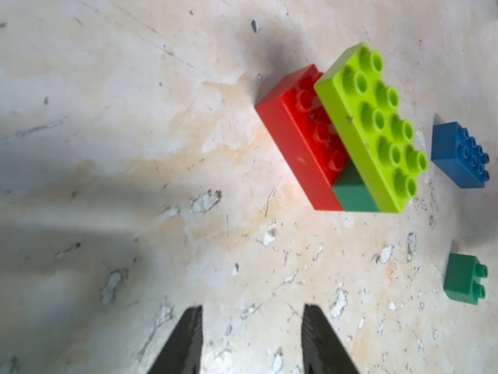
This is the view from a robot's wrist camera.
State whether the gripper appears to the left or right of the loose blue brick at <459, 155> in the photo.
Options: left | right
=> left
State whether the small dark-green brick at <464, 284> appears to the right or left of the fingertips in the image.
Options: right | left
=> right
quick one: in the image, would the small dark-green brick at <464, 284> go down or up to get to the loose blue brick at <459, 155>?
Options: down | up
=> up
